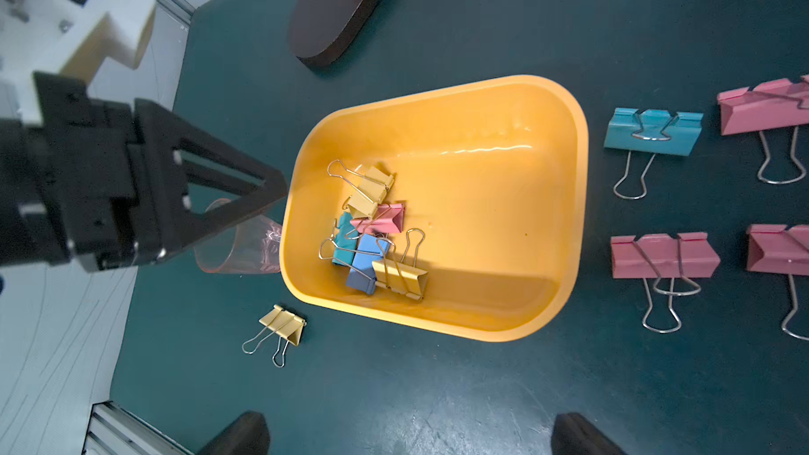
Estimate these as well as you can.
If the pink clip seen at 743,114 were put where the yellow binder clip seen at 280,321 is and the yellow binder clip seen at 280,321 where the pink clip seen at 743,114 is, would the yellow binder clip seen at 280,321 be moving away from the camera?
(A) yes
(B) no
(B)
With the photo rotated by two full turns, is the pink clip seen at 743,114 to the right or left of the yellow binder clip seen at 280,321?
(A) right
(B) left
(A)
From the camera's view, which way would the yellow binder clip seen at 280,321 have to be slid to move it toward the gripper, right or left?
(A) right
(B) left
(A)
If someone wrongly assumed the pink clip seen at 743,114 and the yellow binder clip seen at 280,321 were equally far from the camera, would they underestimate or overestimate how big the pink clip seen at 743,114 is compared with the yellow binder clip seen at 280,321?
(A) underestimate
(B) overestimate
(B)
